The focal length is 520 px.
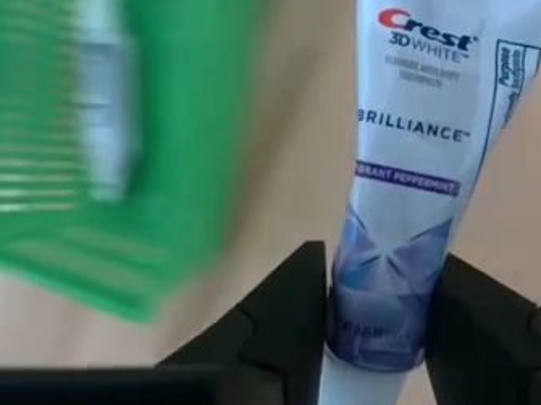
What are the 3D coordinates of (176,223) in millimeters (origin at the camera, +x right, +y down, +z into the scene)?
(-32, 7, 187)

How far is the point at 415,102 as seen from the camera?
0.080m

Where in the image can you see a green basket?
(102,94)

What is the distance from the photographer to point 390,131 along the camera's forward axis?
82 millimetres

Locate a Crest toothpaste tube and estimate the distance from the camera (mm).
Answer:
(425,149), 81 mm

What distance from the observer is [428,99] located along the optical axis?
0.080 m

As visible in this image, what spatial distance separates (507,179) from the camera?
0.605 feet

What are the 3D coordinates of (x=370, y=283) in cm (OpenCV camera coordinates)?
(1.7, 1.3, 8.6)

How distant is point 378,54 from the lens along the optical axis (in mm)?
81

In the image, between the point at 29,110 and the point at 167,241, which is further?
the point at 29,110

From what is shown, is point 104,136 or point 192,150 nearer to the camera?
point 192,150

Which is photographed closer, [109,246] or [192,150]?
[192,150]

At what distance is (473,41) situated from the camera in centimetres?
7.7

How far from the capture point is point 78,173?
0.875ft

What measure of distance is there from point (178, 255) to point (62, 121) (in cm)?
10.7

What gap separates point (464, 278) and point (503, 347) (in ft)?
0.073

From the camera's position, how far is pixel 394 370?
0.090 m

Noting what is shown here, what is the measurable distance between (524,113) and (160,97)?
160mm

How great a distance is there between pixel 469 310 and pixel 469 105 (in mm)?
32
